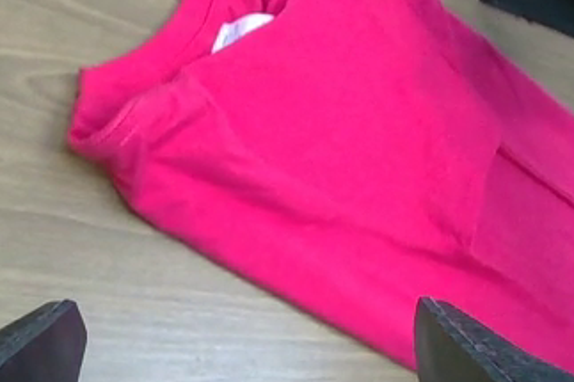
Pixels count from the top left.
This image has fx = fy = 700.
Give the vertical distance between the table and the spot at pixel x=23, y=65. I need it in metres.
It's 0.000 meters up.
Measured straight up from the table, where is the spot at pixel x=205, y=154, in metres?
Its height is 0.021 meters.
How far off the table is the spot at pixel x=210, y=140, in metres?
Its height is 0.023 meters.
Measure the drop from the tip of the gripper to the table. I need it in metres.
The drop is 0.189 meters.
